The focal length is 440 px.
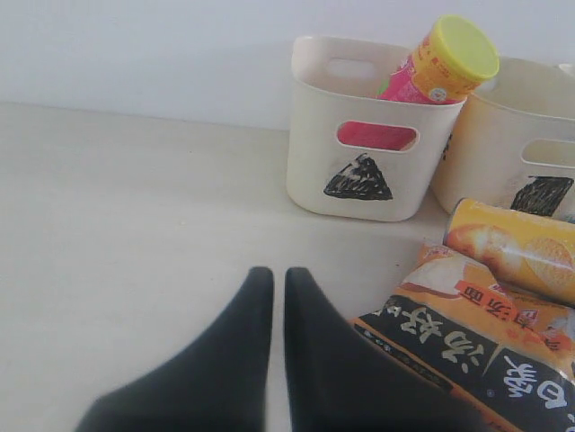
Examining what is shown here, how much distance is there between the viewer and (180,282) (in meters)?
0.384

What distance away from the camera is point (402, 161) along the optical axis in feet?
1.456

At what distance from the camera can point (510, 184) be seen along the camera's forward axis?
0.461 metres

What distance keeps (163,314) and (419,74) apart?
30.3 cm

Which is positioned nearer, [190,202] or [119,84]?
[190,202]

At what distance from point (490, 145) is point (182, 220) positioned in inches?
12.66

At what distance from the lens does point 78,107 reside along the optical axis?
0.663 m

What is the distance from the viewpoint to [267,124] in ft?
2.228

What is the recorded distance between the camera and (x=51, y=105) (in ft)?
2.170

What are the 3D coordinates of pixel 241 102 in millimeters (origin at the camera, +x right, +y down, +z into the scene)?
(-66, -139, 659)

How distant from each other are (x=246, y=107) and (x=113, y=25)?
20.7 cm

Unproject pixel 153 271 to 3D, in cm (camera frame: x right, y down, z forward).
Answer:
(-11.7, 6.7, 39.2)

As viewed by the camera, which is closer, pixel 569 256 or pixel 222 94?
pixel 569 256

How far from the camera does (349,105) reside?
40.6 cm

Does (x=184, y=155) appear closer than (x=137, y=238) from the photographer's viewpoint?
No

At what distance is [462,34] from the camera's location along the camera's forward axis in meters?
0.392
